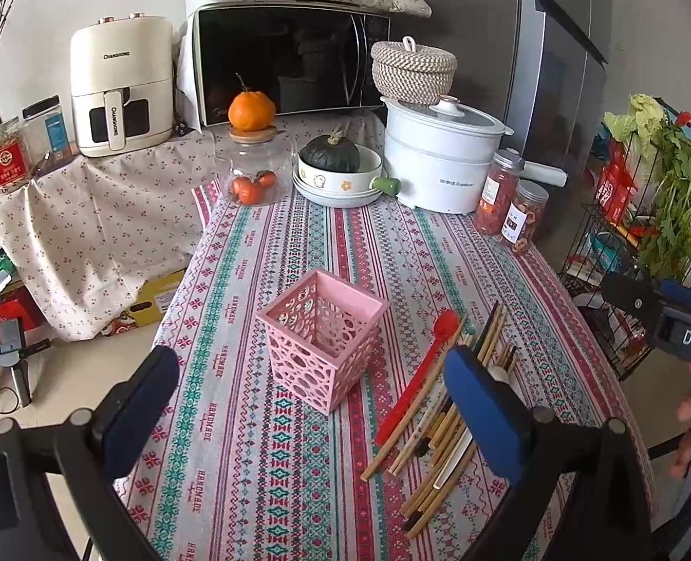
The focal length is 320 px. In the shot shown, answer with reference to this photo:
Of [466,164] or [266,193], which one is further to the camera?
[266,193]

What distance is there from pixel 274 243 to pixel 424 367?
0.272 m

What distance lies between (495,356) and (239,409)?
28.5cm

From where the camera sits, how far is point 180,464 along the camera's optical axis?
215 mm

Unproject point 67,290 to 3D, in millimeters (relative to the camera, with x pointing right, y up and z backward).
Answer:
(-579, -34, -473)

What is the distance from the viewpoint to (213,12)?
36.7 cm

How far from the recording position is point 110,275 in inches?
21.03

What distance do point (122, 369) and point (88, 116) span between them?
0.558m

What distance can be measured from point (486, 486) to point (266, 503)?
19.3cm

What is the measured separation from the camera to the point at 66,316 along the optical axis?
507 millimetres

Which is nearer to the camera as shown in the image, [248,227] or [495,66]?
[248,227]

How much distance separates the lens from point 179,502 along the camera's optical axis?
0.188 meters

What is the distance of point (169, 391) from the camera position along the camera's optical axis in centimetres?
8.5

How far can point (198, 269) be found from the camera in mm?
394

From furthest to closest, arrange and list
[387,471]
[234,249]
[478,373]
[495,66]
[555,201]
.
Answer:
1. [555,201]
2. [495,66]
3. [234,249]
4. [387,471]
5. [478,373]

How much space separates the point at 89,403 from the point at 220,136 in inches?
26.10

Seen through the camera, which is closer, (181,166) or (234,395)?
(234,395)

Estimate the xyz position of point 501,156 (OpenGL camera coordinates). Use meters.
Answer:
(0.257, 0.192, -0.440)

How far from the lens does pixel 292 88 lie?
1.855ft

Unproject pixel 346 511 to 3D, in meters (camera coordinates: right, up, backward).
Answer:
(0.007, -0.189, -0.208)

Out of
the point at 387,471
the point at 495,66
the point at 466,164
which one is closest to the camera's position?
the point at 387,471

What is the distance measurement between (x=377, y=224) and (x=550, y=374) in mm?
353

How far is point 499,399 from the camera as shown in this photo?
78 millimetres
